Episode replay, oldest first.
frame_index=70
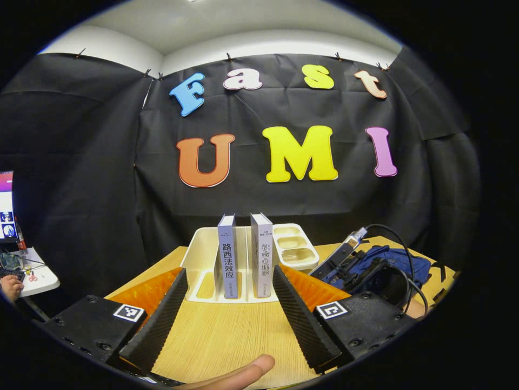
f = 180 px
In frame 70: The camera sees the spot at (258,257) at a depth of 36 cm.
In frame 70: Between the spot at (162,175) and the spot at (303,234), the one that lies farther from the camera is the spot at (162,175).
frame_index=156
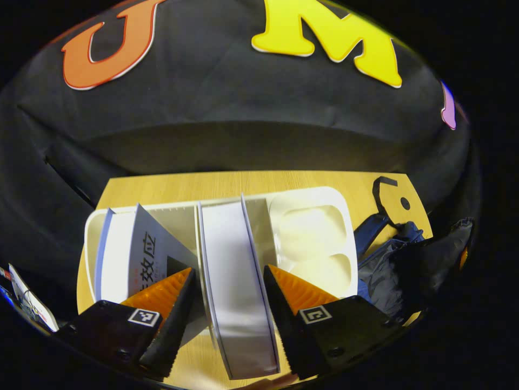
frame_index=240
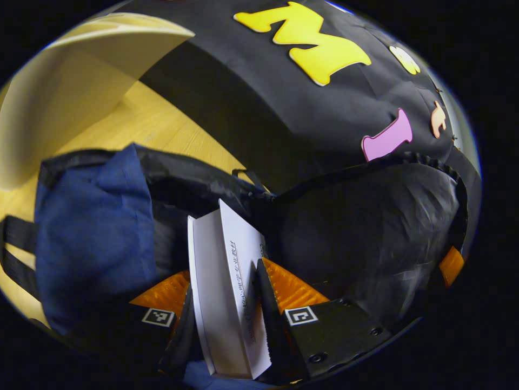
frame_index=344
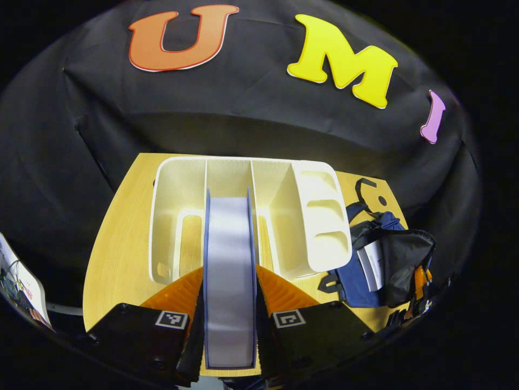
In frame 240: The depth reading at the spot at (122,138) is 18 cm.
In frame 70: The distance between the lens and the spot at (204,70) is 79 cm.
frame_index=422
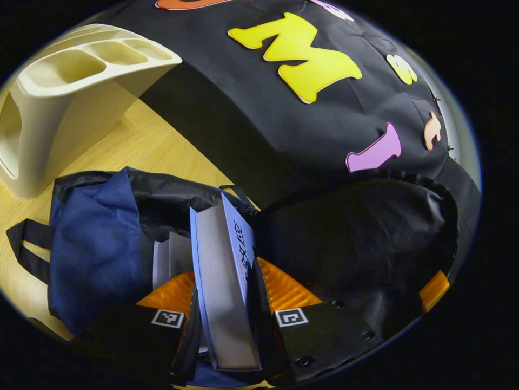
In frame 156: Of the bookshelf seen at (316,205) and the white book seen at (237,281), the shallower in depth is the white book.
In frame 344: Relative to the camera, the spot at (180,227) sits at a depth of 34 cm.
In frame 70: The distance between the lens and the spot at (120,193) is 65 cm.
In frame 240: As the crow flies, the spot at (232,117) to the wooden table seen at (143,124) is 22 cm.
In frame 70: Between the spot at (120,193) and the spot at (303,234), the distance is 85 cm.
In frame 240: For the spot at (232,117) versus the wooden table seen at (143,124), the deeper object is the spot at (232,117).
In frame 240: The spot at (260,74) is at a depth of 31 cm.
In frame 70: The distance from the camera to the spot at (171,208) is 77 cm.
